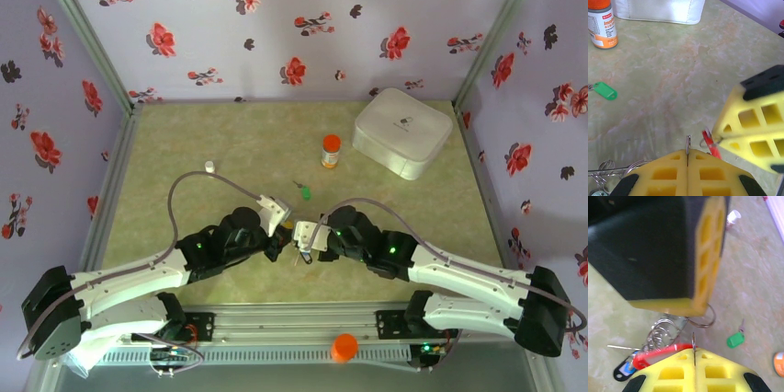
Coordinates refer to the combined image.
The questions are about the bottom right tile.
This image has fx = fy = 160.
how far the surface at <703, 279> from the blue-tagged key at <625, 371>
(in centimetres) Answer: ~19.4 centimetres
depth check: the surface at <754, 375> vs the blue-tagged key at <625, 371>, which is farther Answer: The blue-tagged key at <625, 371>
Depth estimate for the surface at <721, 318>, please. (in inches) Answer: ~12.6 inches
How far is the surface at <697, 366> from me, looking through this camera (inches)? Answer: ~2.8 inches
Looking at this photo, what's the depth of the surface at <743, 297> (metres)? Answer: ~0.374 metres
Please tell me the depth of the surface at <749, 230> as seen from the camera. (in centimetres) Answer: ~49.8 centimetres
